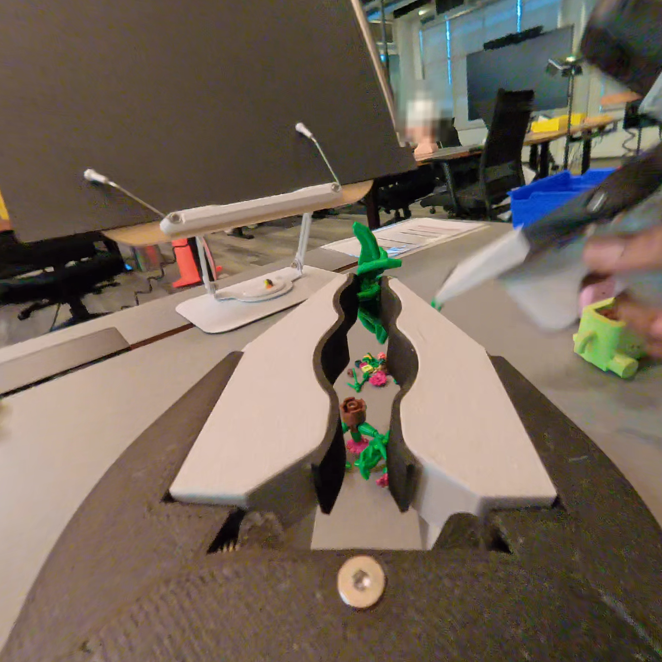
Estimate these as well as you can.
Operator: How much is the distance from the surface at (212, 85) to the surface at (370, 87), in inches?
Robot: Approximately 8.2 inches
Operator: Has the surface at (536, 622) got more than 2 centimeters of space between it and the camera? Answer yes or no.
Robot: Yes
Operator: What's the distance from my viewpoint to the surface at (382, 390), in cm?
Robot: Approximately 32.7 centimeters
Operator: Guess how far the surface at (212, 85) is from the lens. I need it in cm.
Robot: Approximately 45.4 centimeters
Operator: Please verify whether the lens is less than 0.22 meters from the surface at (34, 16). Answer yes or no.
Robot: No
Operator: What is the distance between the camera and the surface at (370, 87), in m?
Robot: Approximately 0.520 meters
